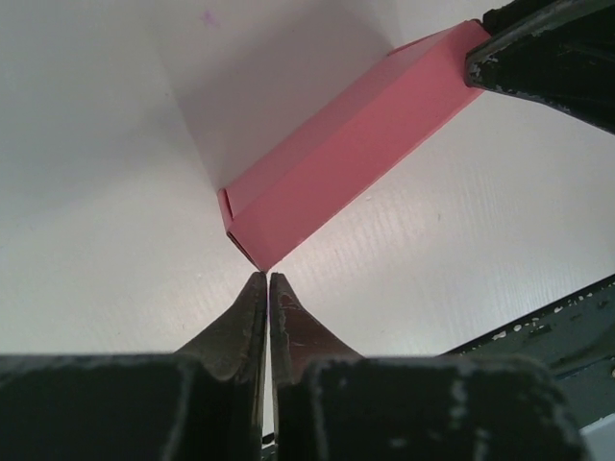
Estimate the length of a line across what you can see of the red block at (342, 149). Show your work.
Real span ≈ 12.4 cm
Endpoints: (232, 239), (486, 33)
Apparent span = √((486 - 232)² + (239 - 33)²) = 327 px
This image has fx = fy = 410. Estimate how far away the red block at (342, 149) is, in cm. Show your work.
Distance from the camera = focal length × real span / apparent span = 410 × 12.4 / 327 = 15.5 cm
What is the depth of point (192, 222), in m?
0.239
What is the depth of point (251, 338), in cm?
8.6
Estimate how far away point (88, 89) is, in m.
0.211
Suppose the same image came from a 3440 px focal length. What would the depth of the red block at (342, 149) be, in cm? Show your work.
Distance from the camera = focal length × real span / apparent span = 3440 × 12.4 / 327 = 130.4 cm
